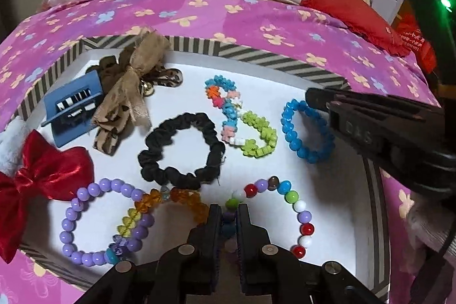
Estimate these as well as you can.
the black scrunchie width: 5.8 cm
